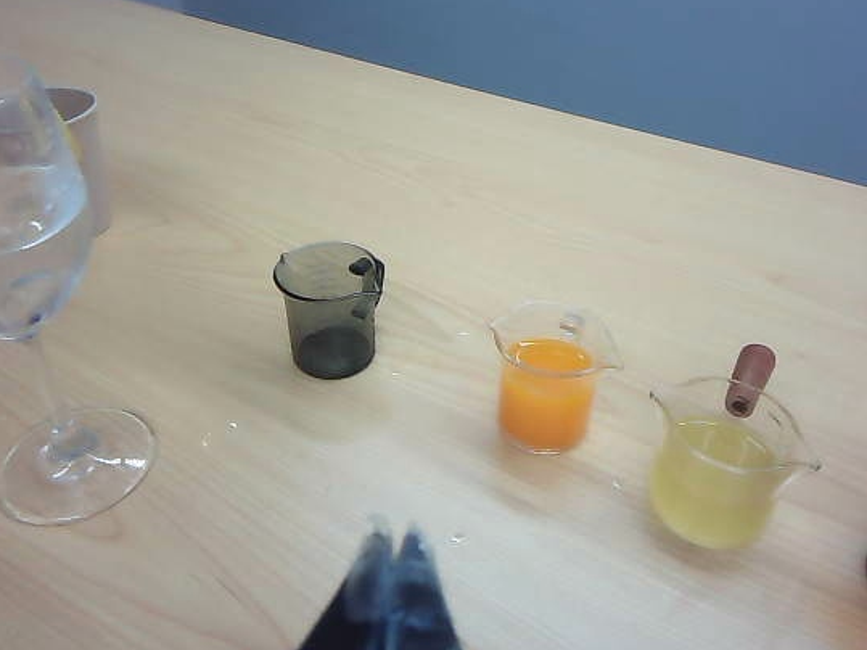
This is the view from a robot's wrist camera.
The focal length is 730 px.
[request] Report the depth value at the measuring cup at <330, 282>.
[reply] 44.4cm
[request] Depth to the beige cup at <76, 105>, please.
[reply] 53.2cm
[request] how wide the measuring cup at <330, 282> is?
[reply] 4.8cm
[request] How far does the measuring cup at <330, 282> extend at its longest?
[reply] 8.1cm
[request] need distance the measuring cup at <330, 282> to the beige cup at <76, 105>
[reply] 25.2cm
